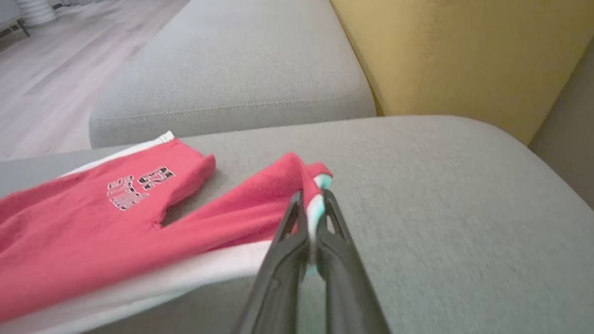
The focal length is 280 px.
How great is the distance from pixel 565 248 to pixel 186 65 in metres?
0.638

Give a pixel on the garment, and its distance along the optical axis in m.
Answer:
[89,228], 0.241 m

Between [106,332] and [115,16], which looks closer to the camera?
[106,332]

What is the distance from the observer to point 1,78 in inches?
65.88

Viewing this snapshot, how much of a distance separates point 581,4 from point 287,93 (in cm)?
46.0

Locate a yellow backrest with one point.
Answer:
[456, 24]

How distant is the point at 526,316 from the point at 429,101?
380 mm

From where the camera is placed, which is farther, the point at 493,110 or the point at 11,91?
the point at 11,91

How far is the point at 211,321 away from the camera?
0.190 metres

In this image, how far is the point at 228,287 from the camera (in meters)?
0.206

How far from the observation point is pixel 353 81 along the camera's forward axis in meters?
0.532

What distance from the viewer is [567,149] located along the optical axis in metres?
0.489

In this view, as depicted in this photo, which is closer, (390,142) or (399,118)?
(390,142)

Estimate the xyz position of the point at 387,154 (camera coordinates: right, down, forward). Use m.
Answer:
(0.103, -0.014, 0.315)

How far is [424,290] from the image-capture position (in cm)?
19.5

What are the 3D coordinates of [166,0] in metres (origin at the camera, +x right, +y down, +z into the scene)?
(-1.255, -1.601, 2.754)

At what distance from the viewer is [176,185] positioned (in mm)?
269

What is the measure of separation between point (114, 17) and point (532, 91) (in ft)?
9.914

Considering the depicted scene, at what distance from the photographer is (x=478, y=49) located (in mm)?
411
